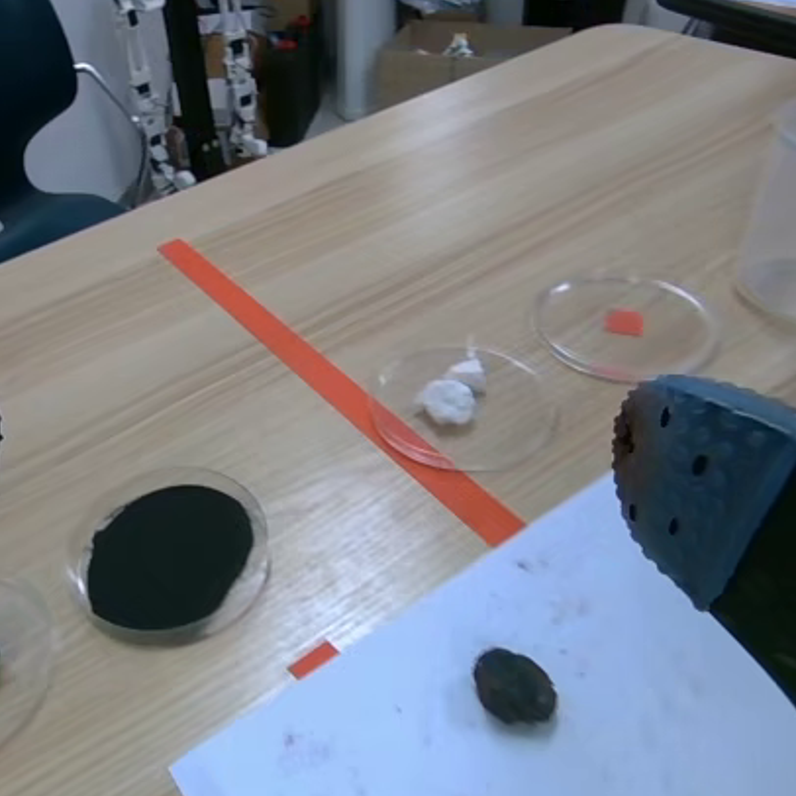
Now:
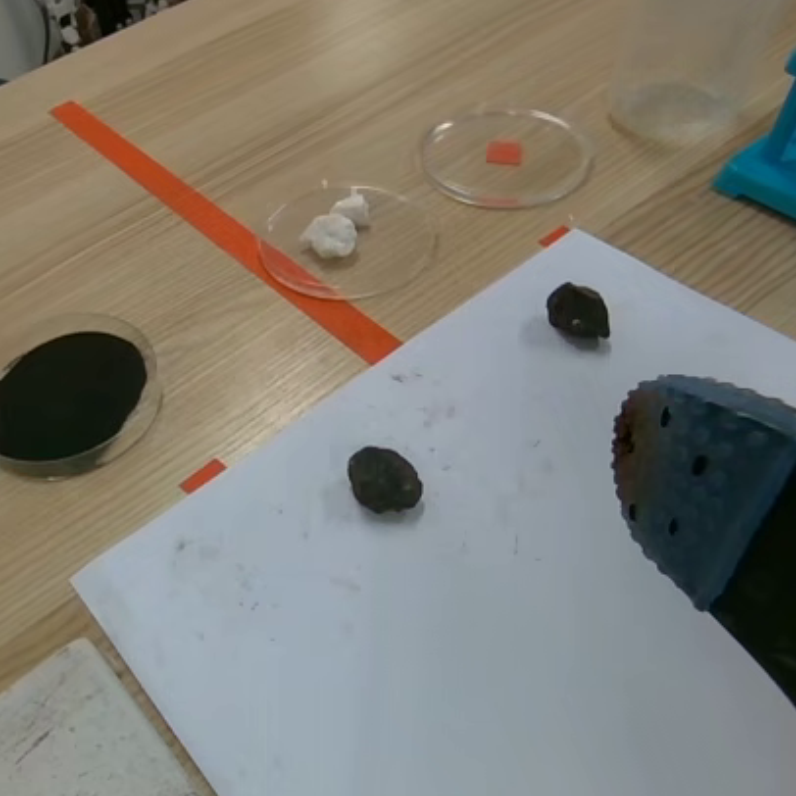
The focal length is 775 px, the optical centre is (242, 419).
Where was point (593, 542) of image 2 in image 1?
[757, 783]
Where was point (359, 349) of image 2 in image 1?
[479, 529]
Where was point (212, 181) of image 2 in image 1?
[321, 331]
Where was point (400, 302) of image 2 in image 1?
[522, 479]
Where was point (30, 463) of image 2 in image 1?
[129, 630]
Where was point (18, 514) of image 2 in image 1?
[115, 685]
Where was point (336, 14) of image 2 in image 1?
[442, 168]
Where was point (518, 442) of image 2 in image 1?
[660, 651]
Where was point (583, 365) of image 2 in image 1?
hidden
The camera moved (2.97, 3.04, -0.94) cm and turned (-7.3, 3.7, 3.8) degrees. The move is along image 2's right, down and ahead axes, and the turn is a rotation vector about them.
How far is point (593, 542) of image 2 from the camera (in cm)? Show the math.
Same point in image 1: (757, 783)
Lens distortion: too large to triangulate
Estimated depth ≈ 28.3 cm
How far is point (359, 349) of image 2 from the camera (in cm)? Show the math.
Same point in image 1: (479, 529)
Lens distortion: small
Without the rotation = (479, 529) rotated by (7.3, -3.7, -3.8) degrees = (427, 415)
Parallax in x = 427 - 359 = 68 px
Pixels from centre = 427 - 242 = 185 px
Depth = (focal length × move right - pixels from centre × move ahead) / parallax = (775 × 2.97 - 185 × (-0.94)) / 68 = (2301.75 - (-173.9)) / 68 = 2475.65 / 68 = 36.4 cm
